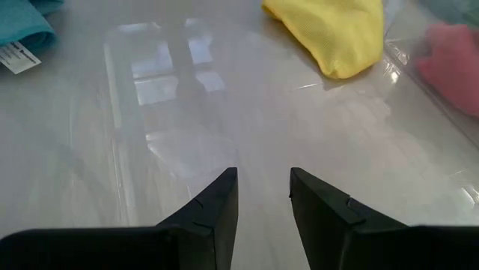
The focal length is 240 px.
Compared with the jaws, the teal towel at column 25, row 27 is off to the left.
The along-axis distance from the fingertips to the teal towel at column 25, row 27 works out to 11.4cm.
